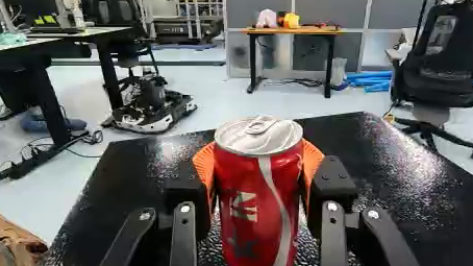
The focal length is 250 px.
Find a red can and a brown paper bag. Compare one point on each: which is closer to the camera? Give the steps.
Red can: at (252, 214), depth ≈ 15.3 cm
Brown paper bag: at (13, 251), depth ≈ 78.7 cm
Comparison: 15.3 < 78.7
Closer to the camera: red can
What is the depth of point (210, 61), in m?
4.309
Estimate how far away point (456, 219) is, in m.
0.246
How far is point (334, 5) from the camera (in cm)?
284.4
